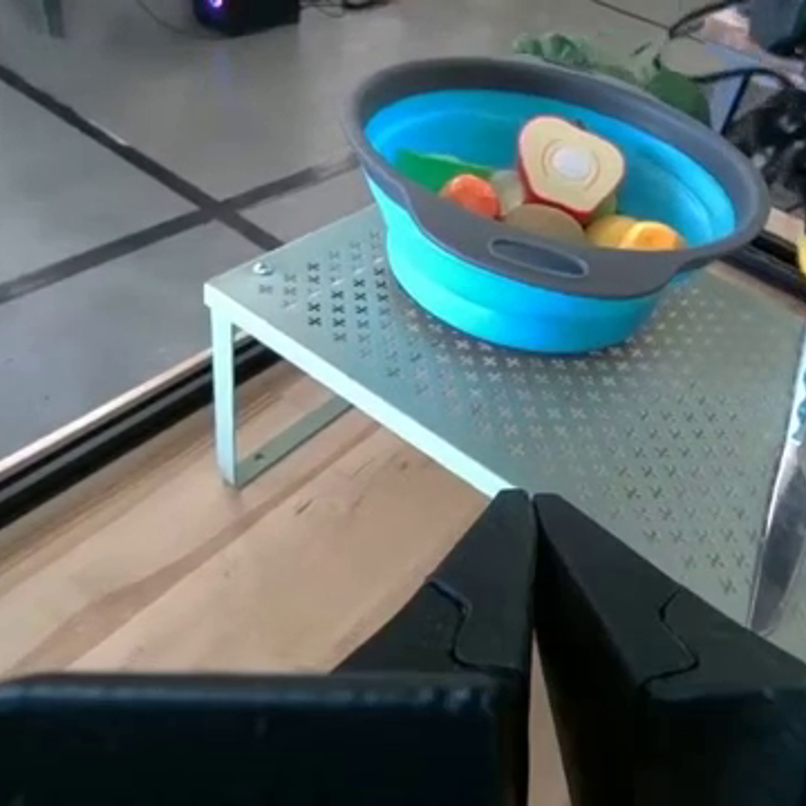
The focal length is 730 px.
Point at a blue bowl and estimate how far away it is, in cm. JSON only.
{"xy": [462, 92], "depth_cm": 39.0}
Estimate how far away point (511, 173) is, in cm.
37.2
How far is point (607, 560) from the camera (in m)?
0.08
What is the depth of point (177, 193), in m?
2.26
